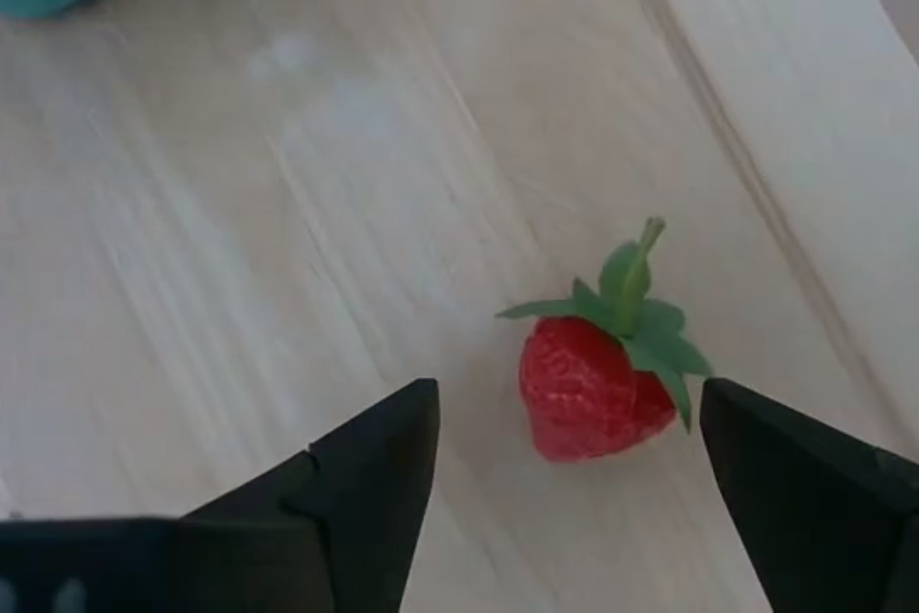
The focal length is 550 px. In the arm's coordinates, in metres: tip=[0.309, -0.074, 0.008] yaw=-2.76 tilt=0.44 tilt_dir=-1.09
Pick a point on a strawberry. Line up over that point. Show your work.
Strawberry: at (598, 378)
Spot straight below the gripper: (576, 407)
Error right in the image ≈ 0.004 m
Error up in the image ≈ 0.006 m
Image right, in the arm's axes = (cos(yaw), sin(yaw)) = (cos(-2.76), sin(-2.76)) = (-0.928, -0.372)
Image up, in the arm's axes = (-sin(yaw), cos(yaw)) = (0.372, -0.928)
Move = error right × image right + error up × image up = 0.004 × (-0.928, -0.372) + 0.006 × (0.372, -0.928) = (-0.001, -0.007) m
Goal = tip + move = (0.309, -0.074) + (-0.001, -0.007) = (0.308, -0.081) m
Distance to move = √((-0.001)² + (-0.007)²) = 0.007 m
Already lined up (within 0.02 m)? 0.007 < 0.02, so yes
